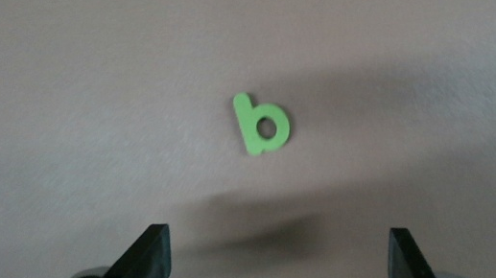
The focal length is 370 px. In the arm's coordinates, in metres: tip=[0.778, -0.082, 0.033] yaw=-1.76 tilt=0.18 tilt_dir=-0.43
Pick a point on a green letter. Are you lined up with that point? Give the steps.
Green letter: at (261, 125)
Spot straight below the gripper: (281, 226)
Gap right in the image ~ -0.010 m
Gap up in the image ~ 0.054 m
Image right, in the arm's axes = (cos(yaw), sin(yaw)) = (cos(-1.76), sin(-1.76)) = (-0.188, -0.982)
Image up, in the arm's axes = (-sin(yaw), cos(yaw)) = (0.982, -0.188)
Move = gap right * image right + gap up * image up = -0.010 * (-0.188, -0.982) + 0.054 * (0.982, -0.188) = (0.055, 0.000) m
Goal = tip + move = (0.778, -0.082) + (0.055, 0.000) = (0.833, -0.082) m
Length of the move = sqrt(0.055**2 + 0.000**2) = 0.055 m
Lined up (within 0.02 m)? 0.055 >= 0.02, so no
